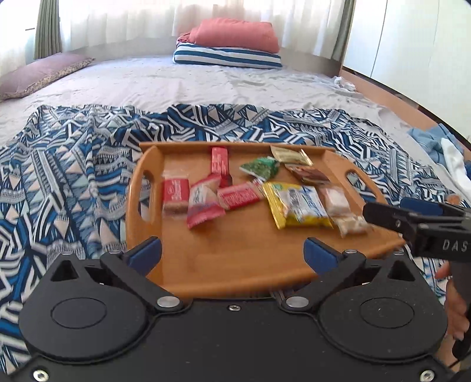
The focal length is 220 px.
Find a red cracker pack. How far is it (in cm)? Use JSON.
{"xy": [220, 157], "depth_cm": 33.1}
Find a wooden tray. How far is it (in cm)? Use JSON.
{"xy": [238, 254], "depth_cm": 22.5}
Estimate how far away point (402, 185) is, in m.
0.395
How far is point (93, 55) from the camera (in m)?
1.138
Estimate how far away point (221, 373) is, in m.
0.035
